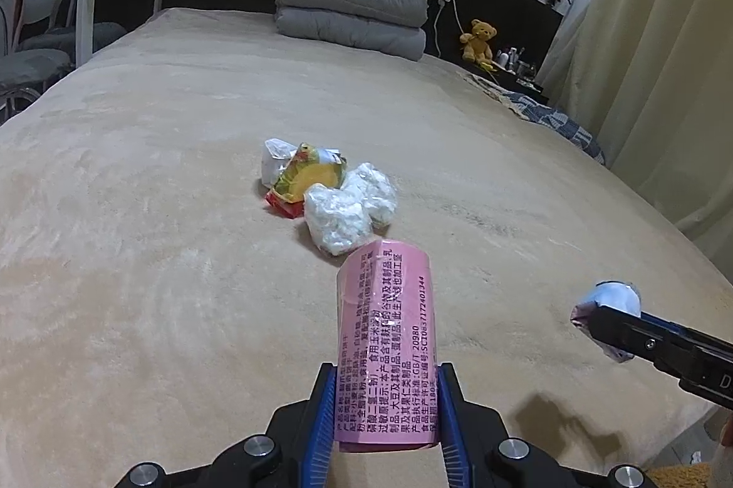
With the gripper opened to 0.04 meters, will the pink wrapper located at (386, 346) fit between the fingers? Reply YES or NO. Answer: YES.
Distance between the bed located at (106, 268) and the pink wrapper located at (386, 346) please Answer: About 0.216 meters.
Order the bed located at (106, 268) and the pink wrapper located at (386, 346) by distance to the camera: which is closest? Answer: The pink wrapper.
How long is the pink wrapper located at (386, 346), as best you can tell? Answer: About 0.062 meters.
